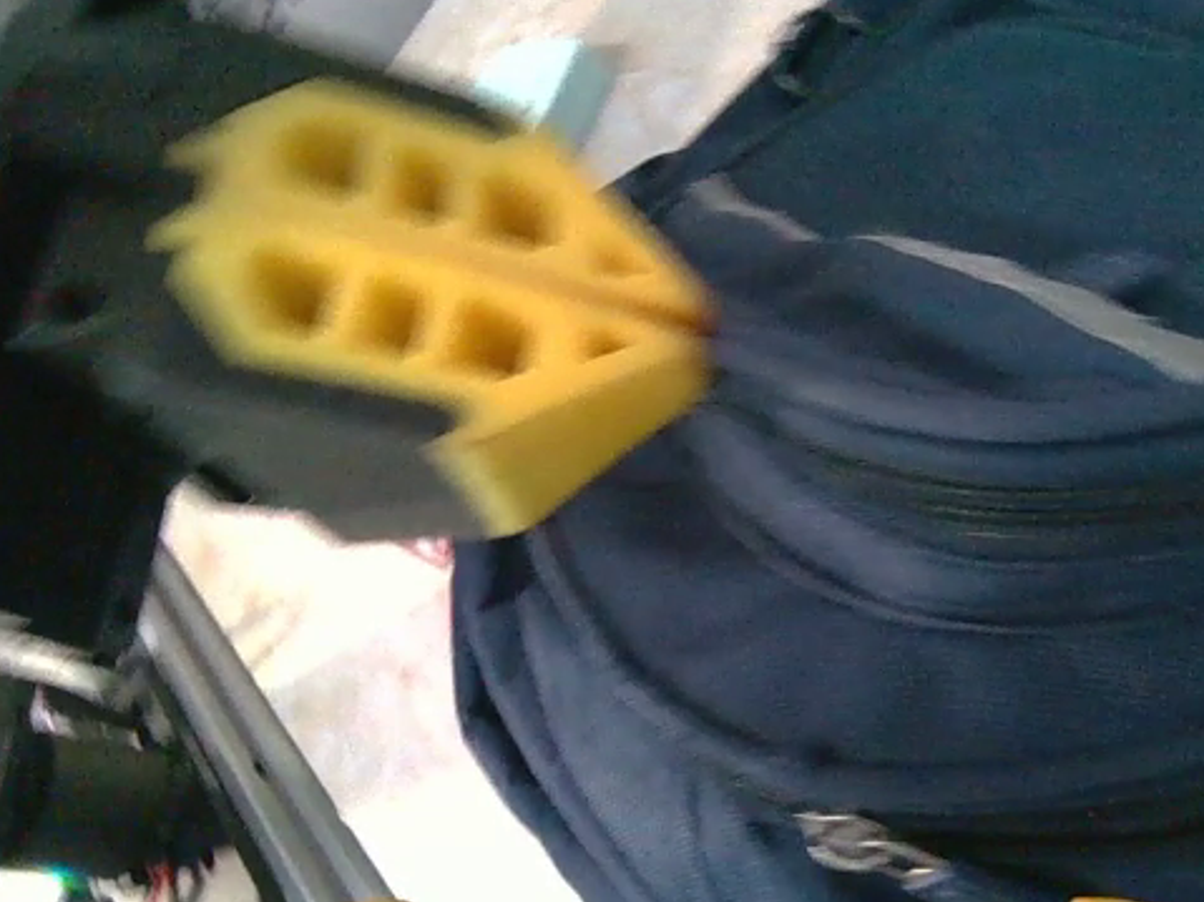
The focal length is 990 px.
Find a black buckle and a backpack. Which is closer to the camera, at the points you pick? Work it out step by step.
Black buckle: at (823, 31), depth ≈ 32.8 cm
Backpack: at (1079, 551), depth ≈ 12.4 cm
Depths: 12.4 < 32.8
Answer: backpack
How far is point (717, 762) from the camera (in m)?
0.144
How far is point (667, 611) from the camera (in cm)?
16.0
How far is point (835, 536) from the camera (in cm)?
13.8
